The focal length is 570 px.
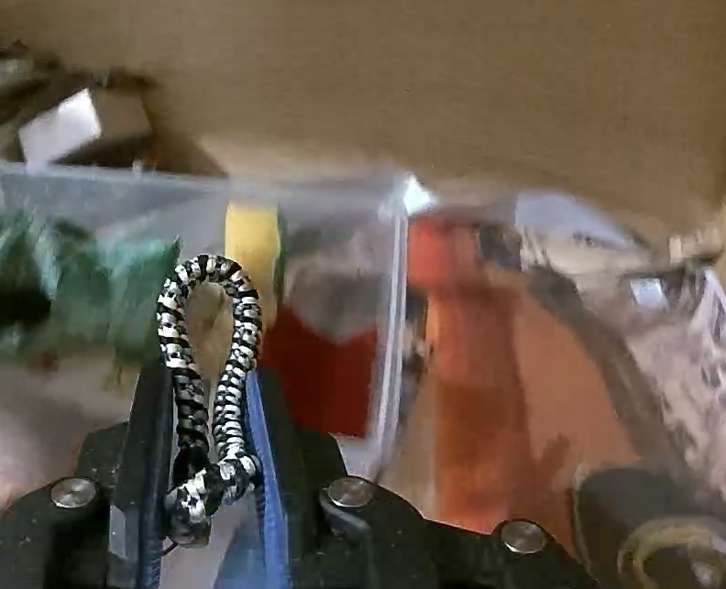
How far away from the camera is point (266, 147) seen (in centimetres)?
39.5

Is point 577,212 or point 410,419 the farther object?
point 577,212

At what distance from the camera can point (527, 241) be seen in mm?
398

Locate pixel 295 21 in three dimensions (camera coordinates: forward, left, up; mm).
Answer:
(336, 36, 176)

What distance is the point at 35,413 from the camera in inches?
6.96

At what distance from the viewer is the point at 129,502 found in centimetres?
7.3

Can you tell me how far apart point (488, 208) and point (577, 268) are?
8.3 cm

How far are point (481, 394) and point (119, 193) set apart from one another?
0.230 metres

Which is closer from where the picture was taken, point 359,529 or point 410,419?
point 359,529

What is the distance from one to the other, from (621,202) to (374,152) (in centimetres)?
18.0

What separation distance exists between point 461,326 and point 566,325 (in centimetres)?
6.9

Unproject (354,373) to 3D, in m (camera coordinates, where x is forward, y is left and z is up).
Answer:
(0.246, 0.003, -0.034)

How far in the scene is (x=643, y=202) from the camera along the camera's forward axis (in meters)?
0.362

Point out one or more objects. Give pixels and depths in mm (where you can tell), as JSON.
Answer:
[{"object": "green cloth", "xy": [72, 283]}, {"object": "black-and-white elastic hair tie", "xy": [210, 365]}, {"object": "bin", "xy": [366, 228], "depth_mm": 304}]

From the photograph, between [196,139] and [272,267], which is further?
[196,139]

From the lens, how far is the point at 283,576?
0.070 m

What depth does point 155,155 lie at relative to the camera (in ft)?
1.311

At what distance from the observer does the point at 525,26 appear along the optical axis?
31.4 centimetres
